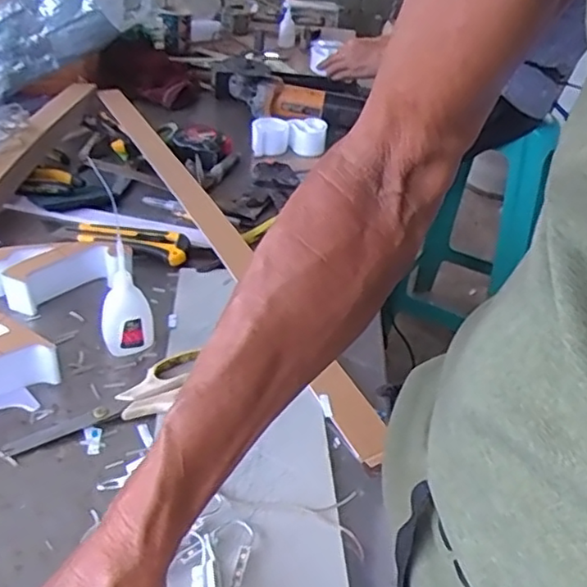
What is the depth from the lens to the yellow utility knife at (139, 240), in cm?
73.0
